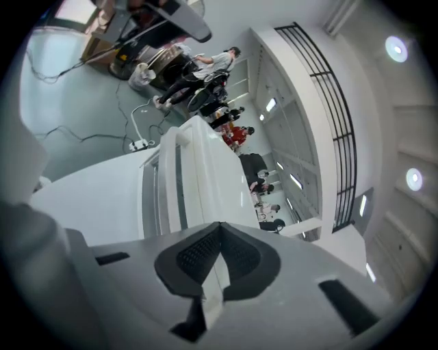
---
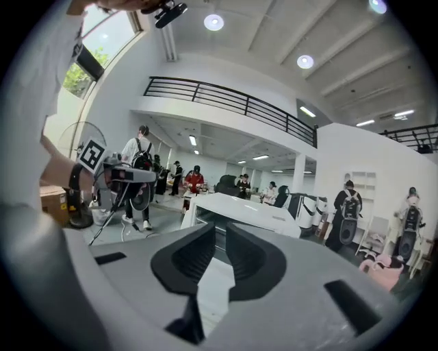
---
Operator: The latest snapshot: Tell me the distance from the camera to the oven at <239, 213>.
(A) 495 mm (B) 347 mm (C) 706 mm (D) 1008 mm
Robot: (B)
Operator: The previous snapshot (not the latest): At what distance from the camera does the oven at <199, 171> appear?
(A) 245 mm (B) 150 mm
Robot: (B)
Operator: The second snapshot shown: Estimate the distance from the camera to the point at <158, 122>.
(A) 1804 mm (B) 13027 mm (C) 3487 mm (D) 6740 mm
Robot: (C)
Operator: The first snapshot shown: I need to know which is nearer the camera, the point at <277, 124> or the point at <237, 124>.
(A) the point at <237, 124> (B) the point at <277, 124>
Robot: (B)
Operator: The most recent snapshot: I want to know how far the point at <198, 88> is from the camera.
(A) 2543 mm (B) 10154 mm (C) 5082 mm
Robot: (A)
